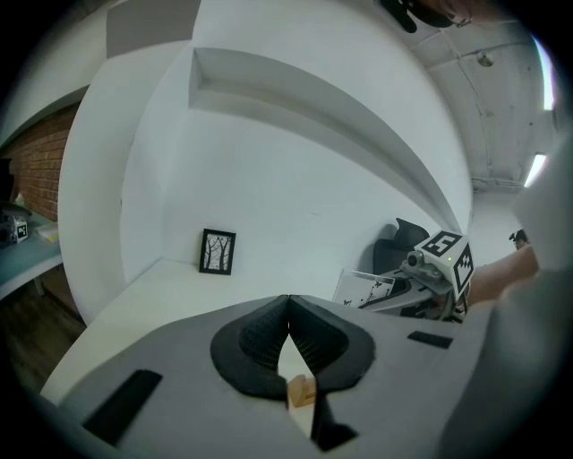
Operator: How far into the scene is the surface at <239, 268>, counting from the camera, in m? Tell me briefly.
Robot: The depth of the surface at <239, 268> is 0.484 metres.
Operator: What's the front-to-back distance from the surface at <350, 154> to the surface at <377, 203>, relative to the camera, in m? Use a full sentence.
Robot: Behind the surface at <350, 154>, at a greater camera distance, sits the surface at <377, 203>, by 0.101 metres.
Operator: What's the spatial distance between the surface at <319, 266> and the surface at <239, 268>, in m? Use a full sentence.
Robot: Measured point to point, the surface at <319, 266> and the surface at <239, 268> are 0.346 metres apart.
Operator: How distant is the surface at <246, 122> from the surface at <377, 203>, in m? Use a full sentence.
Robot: The real-world distance between the surface at <377, 203> and the surface at <246, 122> is approximately 0.715 metres.
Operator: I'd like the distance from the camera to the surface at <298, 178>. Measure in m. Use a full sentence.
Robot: In this image, the depth of the surface at <298, 178> is roughly 0.493 metres.
